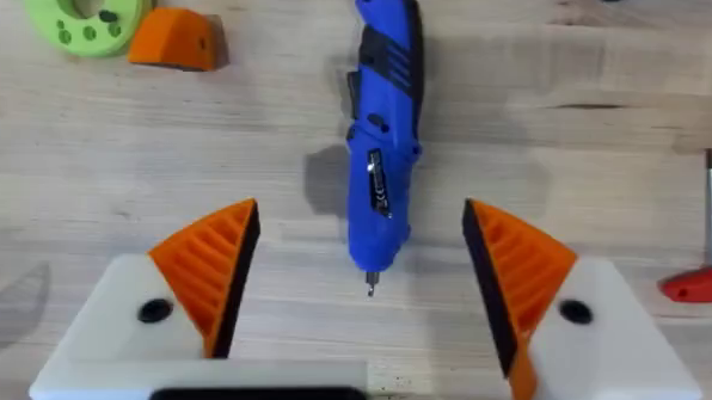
<question>Report the depth value at point (642, 275).</question>
<answer>0.36 metres</answer>
<question>Report the depth value at the screwdriver at pixel (381, 141).</question>
<answer>0.31 metres</answer>
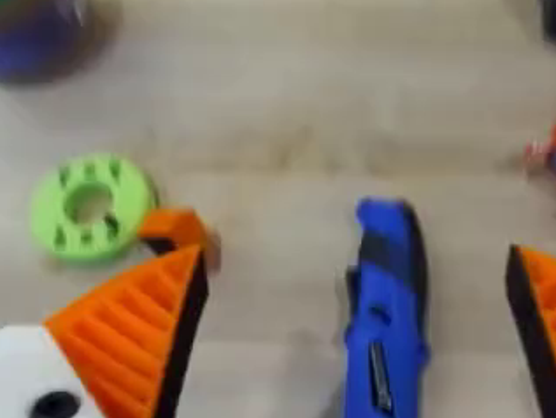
<question>Report the depth value at point (395, 188).</question>
<answer>0.49 metres</answer>
<question>Report the depth value at the blue screwdriver at pixel (383, 350).</question>
<answer>0.39 metres</answer>
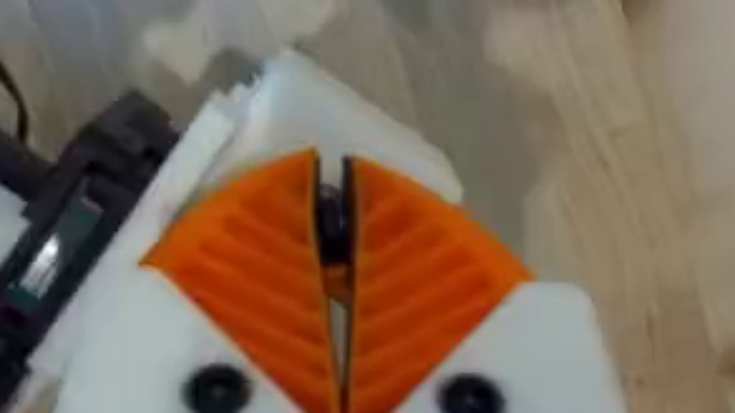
<question>Report the depth value at point (28, 119).</question>
<answer>0.38 metres</answer>
<question>Report the depth value at point (273, 240).</question>
<answer>0.16 metres</answer>
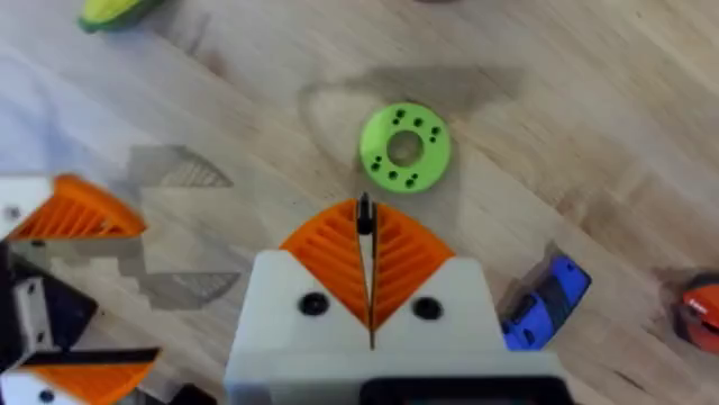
<question>Report the depth value at the thin dark screw at pixel (365, 214).</question>
<answer>0.18 metres</answer>
<question>Report the depth value at point (438, 318).</question>
<answer>0.13 metres</answer>
